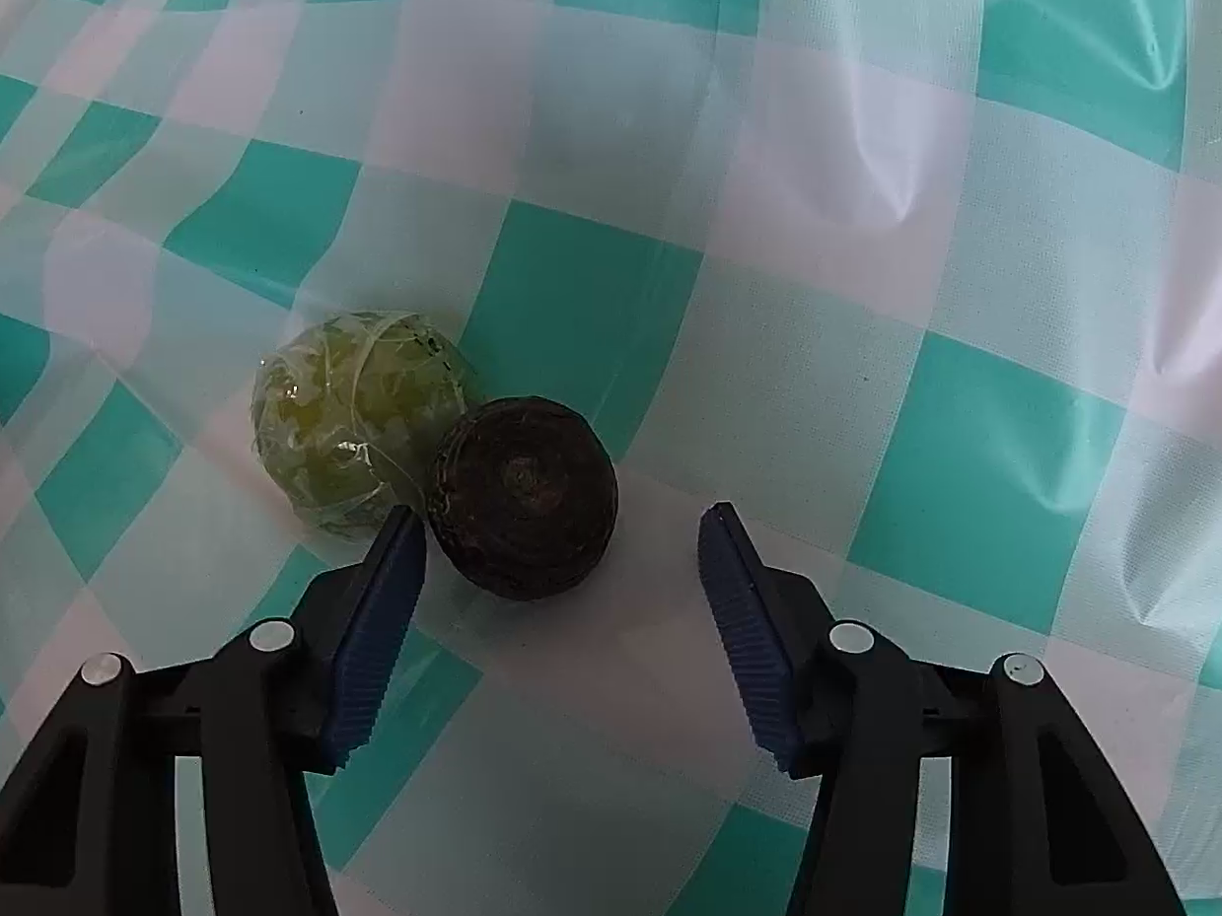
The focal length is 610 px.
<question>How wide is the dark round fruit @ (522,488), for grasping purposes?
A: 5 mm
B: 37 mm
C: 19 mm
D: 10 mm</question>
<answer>B</answer>
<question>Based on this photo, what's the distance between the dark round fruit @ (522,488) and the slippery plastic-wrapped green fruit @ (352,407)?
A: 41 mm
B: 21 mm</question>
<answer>A</answer>
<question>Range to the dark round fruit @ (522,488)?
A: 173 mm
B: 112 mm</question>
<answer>B</answer>
